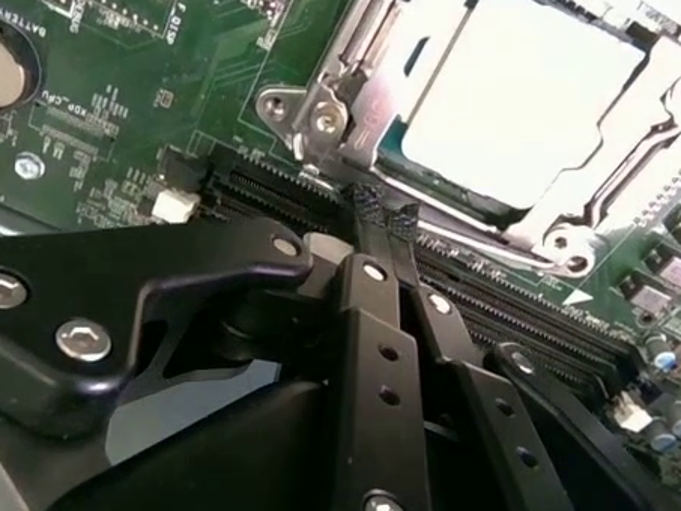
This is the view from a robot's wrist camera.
When the surface at 617,272 and the surface at 155,42 are compared by camera distance, the farther is the surface at 617,272.
The depth of the surface at 338,185 is 0.157 meters.
Along the camera's viewing axis, the surface at 582,230 is 0.157 meters out.
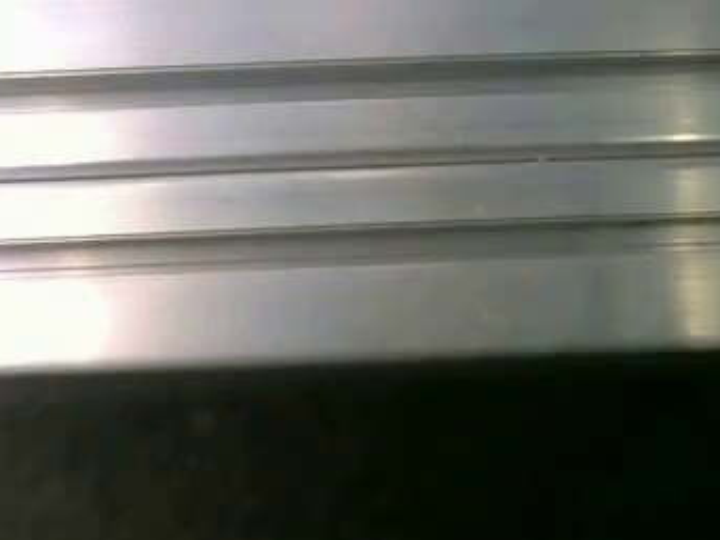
The depth of the surface at 471,36 is 0.203 meters.
Along the camera's viewing axis, the surface at 136,222 is 0.208 meters out.
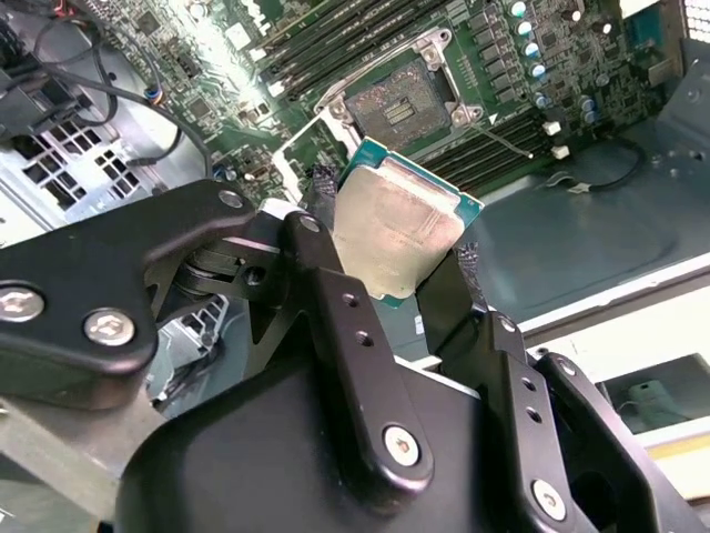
The depth of the surface at 376,122 is 0.311 meters.
Along the camera's viewing axis, the surface at 335,74 is 0.293 meters out.
